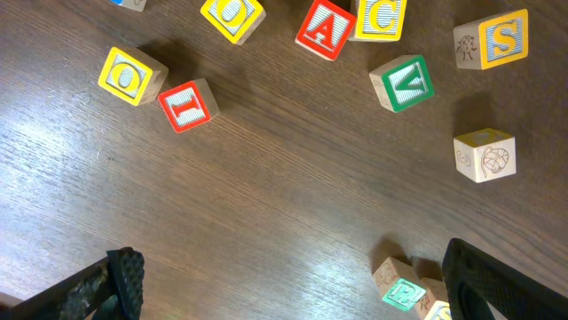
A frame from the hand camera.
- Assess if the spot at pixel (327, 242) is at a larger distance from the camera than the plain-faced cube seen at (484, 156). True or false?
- True.
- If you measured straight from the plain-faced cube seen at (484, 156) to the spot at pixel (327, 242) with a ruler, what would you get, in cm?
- 15.0 cm.
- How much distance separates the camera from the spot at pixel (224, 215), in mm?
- 270 mm.
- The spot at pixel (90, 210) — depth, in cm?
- 27.0 cm.
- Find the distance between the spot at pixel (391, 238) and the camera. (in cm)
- 27.6 cm.
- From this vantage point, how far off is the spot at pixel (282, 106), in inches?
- 9.3 in.
